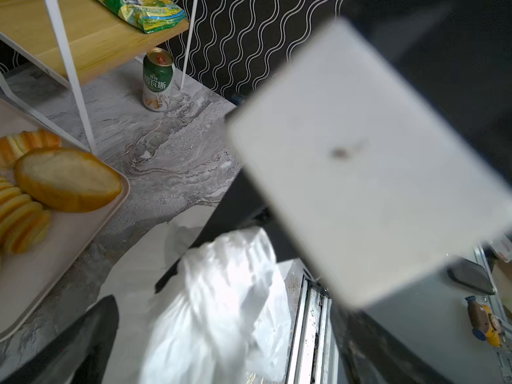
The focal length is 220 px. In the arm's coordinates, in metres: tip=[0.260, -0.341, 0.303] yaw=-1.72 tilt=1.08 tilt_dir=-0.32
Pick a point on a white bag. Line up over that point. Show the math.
White bag: at (208, 332)
Where the gripper would land: (223, 310)
Gap right in the picture ≈ -0.010 m
Gap up in the picture ≈ -0.009 m
Picture right, in the arm's axes = (cos(yaw), sin(yaw)) = (cos(-1.72), sin(-1.72)) = (-0.149, -0.989)
Picture up, in the arm's axes = (-sin(yaw), cos(yaw)) = (0.989, -0.149)
Move = gap right × picture right + gap up × picture up = -0.010 × (-0.149, -0.989) + (-0.009) × (0.989, -0.149) = (-0.007, 0.011) m
Goal = tip + move = (0.260, -0.341) + (-0.007, 0.011) = (0.253, -0.330) m
Distance to move = √((-0.007)² + 0.011²) = 0.013 m
Lined up before the move (within 0.02 m)? 0.013 < 0.02, so yes
